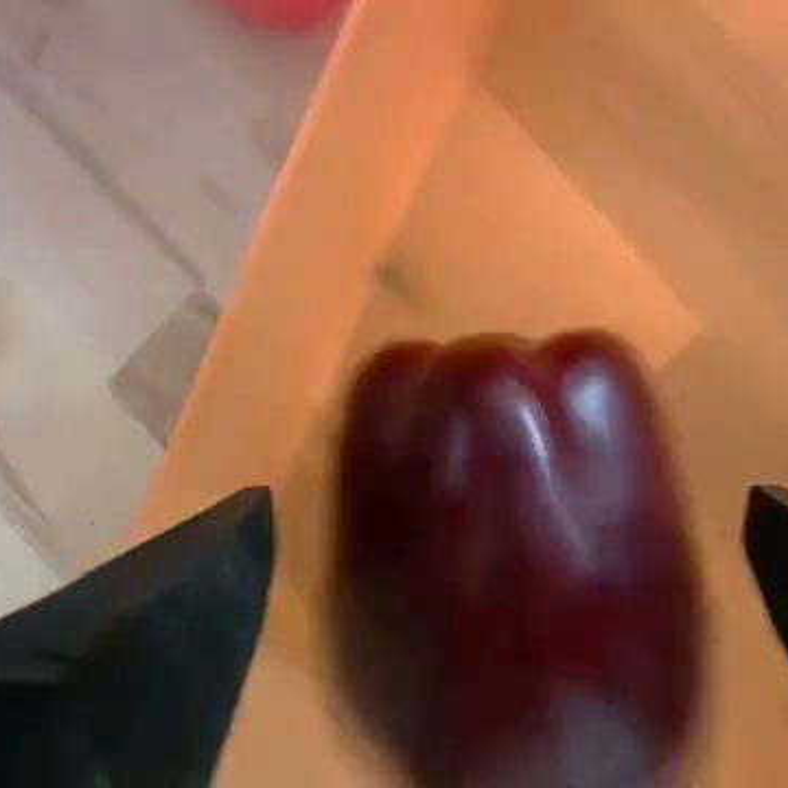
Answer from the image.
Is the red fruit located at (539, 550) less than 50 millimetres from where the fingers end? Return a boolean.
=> True
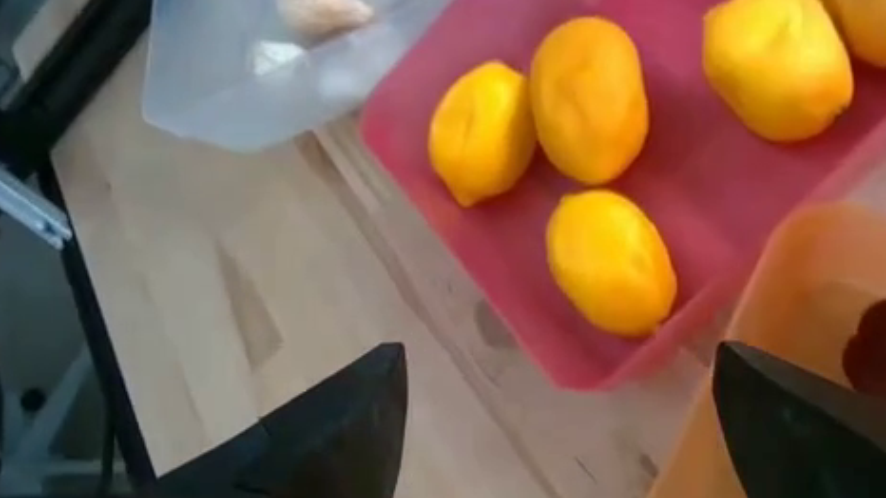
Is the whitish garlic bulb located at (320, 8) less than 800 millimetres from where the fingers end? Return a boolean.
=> True
